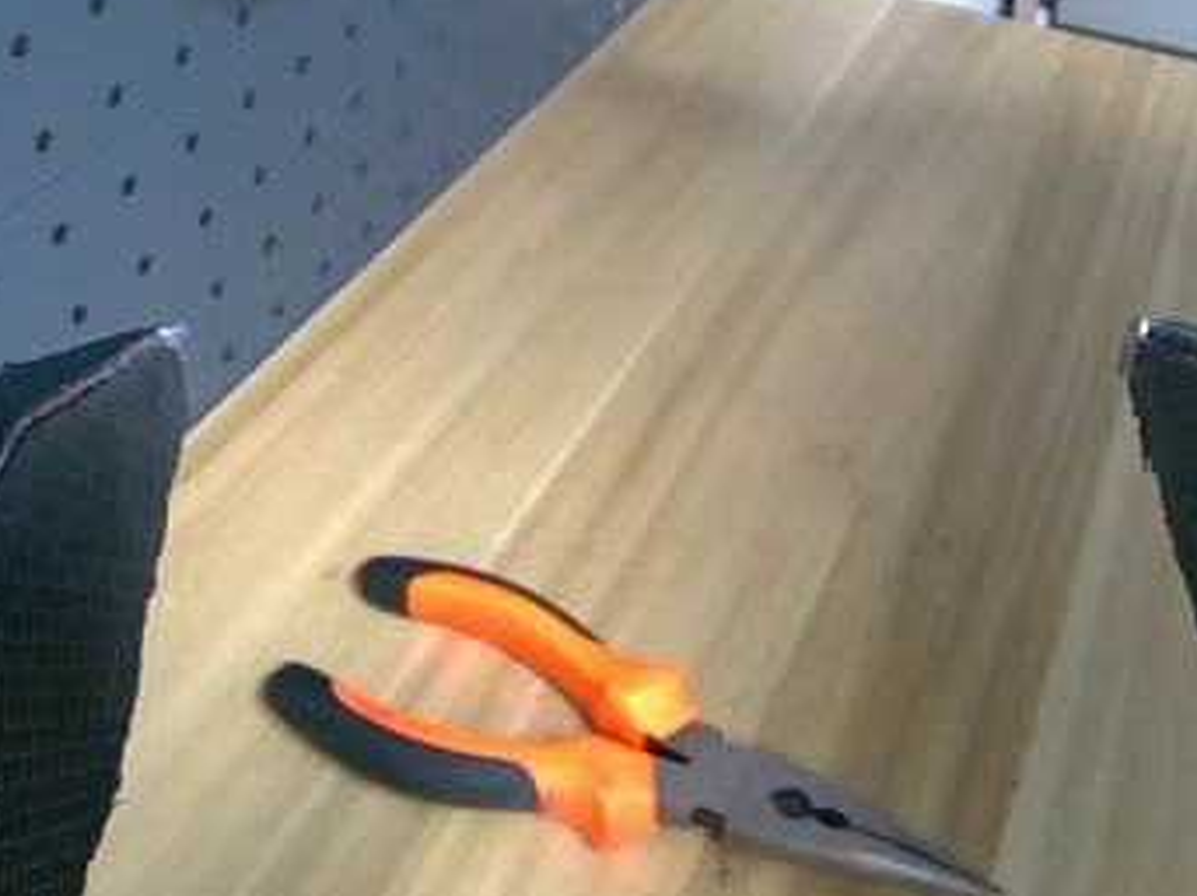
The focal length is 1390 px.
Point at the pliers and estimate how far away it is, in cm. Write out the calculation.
Position in the image: (617, 782)
Edges: (613, 845), (678, 671)
Size in the image = √((678 − 613)² + (845 − 671)²) = 186 px
Actual size ≈ 4.1 cm
Distance = focal length × actual size ÷ size in the image = 1390 × 4.1 ÷ 186 = 30.6 cm
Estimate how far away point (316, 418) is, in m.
0.407
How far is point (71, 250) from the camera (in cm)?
32.6
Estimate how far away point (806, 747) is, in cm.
32.4
